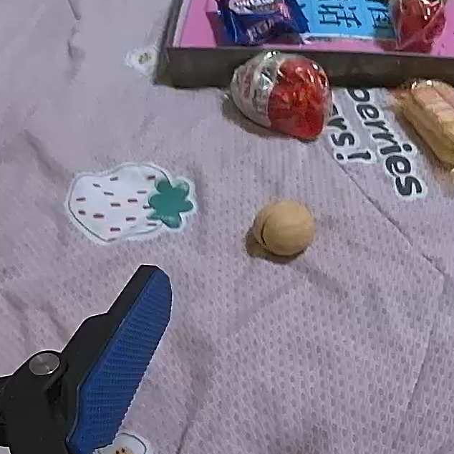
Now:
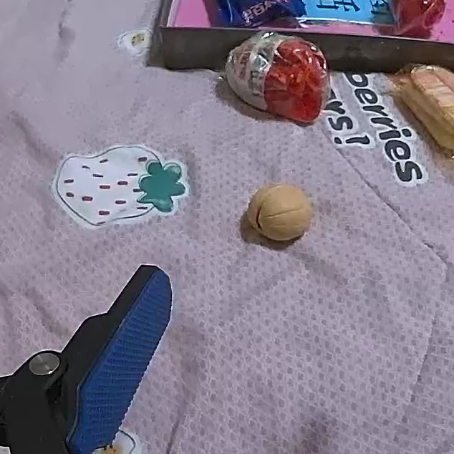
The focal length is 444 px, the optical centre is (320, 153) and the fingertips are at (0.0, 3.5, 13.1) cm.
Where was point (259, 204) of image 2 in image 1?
[264, 220]
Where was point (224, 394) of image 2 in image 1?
[230, 401]
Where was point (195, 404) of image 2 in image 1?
[203, 411]
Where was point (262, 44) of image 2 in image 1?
[265, 63]
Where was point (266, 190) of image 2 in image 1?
[271, 206]
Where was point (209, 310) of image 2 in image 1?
[216, 322]
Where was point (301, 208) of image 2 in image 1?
[305, 224]
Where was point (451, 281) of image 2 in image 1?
[448, 292]
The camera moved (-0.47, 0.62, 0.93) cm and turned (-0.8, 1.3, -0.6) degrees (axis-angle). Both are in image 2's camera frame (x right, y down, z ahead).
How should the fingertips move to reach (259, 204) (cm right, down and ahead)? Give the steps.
In image 1: (264, 220)
Lens distortion: small
Corrected for the turn = (264, 220) rotated by (0.8, -1.3, 0.6) degrees = (253, 213)
Shift in y = 213 − 204 = 9 px, too small to triangulate
Depth ≈ 22.6 cm
Right of the camera = (x − centre x) × depth / focal length = (259 − 320) × 22.6 / 444 = -3.1 cm
Down from the camera = (y − centre y) × depth / focal length = (204 − 153) × 22.6 / 444 = 2.6 cm
From the fingertips = (right, down, depth) − fingertips = (-3.1, 2.6, 22.6) − (0.0, 3.5, 13.1) = (-3.1, -0.9, 9.5) cm
Between the fingers? no
